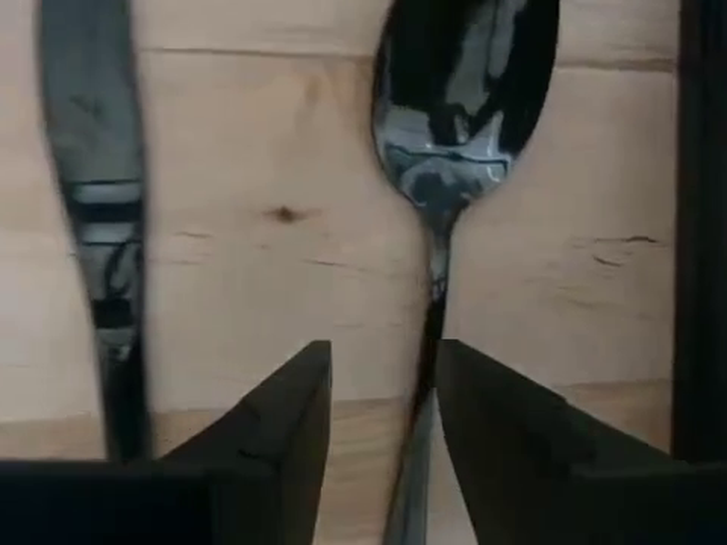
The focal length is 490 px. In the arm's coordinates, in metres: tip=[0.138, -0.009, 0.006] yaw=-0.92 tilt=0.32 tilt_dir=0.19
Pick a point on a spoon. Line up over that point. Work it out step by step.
Spoon: pixel (456, 112)
Going straight down, the gripper lands at: (364, 340)
Error right in the image ≈ 0.022 m
Error up in the image ≈ 0.059 m
Image right, in the arm's axes = (cos(yaw), sin(yaw)) = (cos(-0.92), sin(-0.92)) = (0.606, -0.796)
Image up, in the arm's axes = (-sin(yaw), cos(yaw)) = (0.796, 0.606)
Move = error right * image right + error up * image up = 0.022 * (0.606, -0.796) + 0.059 * (0.796, 0.606) = (0.060, 0.018) m
Target = tip + move = (0.138, -0.009) + (0.060, 0.018) = (0.198, 0.009) m
Distance to move = sqrt(0.060^2 + 0.018^2) = 0.063 m
Lined up already (within 0.02 m)? 0.063 >= 0.02, so no
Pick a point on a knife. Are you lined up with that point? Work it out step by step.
Knife: pixel (97, 197)
Going straight down, the gripper lands at: (364, 340)
Error right in the image ≈ -0.066 m
Error up in the image ≈ 0.036 m
Image right, in the arm's axes = (cos(yaw), sin(yaw)) = (cos(-0.92), sin(-0.92)) = (0.606, -0.796)
Image up, in the arm's axes = (-sin(yaw), cos(yaw)) = (0.796, 0.606)
Move = error right * image right + error up * image up = -0.066 * (0.606, -0.796) + 0.036 * (0.796, 0.606) = (-0.011, 0.074) m
Target = tip + move = (0.138, -0.009) + (-0.011, 0.074) = (0.127, 0.065) m
Distance to move = sqrt((-0.011)^2 + 0.074^2) = 0.075 m
Lined up (within 0.02 m)? 0.075 >= 0.02, so no
